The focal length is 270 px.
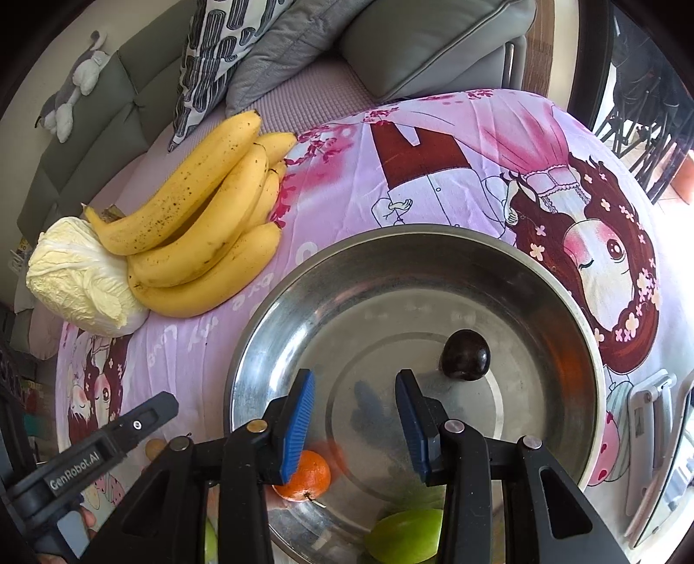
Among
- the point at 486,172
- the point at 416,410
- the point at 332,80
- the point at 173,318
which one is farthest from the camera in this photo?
the point at 332,80

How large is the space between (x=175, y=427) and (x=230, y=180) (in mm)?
228

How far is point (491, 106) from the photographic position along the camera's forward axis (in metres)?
0.219

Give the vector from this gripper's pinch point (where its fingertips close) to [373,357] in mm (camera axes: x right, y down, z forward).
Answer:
(13, -3, 42)

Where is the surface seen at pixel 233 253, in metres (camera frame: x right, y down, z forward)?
(-0.100, -0.045, 0.206)

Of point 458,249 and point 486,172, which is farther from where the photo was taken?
point 486,172

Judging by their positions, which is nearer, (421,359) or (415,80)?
(421,359)

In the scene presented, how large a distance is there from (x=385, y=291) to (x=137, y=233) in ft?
0.672

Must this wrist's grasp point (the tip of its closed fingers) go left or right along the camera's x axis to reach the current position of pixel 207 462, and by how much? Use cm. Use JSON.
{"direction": "left", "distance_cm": 4.6}

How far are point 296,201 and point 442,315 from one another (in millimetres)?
170

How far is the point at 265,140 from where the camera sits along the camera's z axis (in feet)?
0.642

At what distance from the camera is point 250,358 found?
16.3cm

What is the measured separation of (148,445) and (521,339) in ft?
1.082

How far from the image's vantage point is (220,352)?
204 millimetres

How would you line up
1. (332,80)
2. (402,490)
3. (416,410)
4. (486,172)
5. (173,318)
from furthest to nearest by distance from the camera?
(332,80) > (173,318) > (486,172) > (402,490) > (416,410)

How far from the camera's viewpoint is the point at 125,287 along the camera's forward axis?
0.198 m

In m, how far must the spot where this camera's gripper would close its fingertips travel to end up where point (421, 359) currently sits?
0.055

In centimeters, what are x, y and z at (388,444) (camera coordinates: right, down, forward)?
(2.3, 8.8, 15.2)

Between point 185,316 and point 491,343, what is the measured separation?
259 mm

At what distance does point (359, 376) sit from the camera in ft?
0.559

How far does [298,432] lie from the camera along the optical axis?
0.280ft

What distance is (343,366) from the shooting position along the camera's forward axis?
0.573ft

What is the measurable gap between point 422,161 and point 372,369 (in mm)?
188

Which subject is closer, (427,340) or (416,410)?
(416,410)

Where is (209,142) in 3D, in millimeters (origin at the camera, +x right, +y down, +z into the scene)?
(-105, -121, 149)

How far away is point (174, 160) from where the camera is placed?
1.218 ft

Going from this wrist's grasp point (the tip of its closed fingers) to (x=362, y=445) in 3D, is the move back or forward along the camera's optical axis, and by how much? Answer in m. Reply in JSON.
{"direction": "forward", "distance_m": 0.026}
